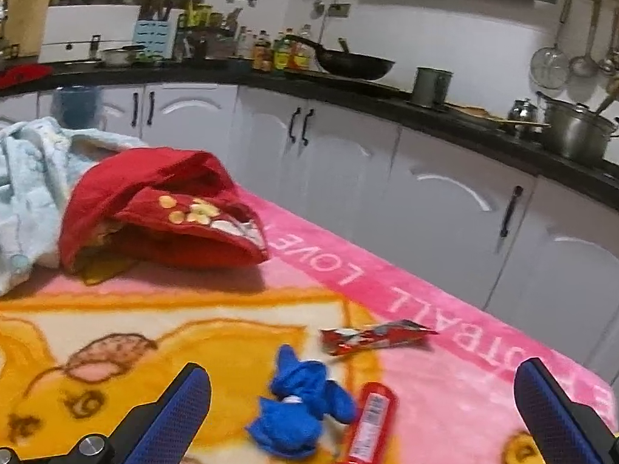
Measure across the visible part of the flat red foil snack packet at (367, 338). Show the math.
True size ≈ 10.6 cm
Edge pixels: (321, 345), (433, 329)
Apparent size = √((433 - 321)² + (345 - 329)²) = 113 px
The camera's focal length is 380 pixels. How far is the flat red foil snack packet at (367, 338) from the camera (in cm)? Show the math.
Distance = focal length × true size / apparent size = 380 × 10.6 / 113 = 35.6 cm
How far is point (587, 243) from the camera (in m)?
0.707
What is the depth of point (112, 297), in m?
0.303
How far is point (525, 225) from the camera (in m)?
0.797
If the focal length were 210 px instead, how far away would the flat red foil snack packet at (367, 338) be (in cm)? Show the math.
Distance = focal length × true size / apparent size = 210 × 10.6 / 113 = 19.7 cm
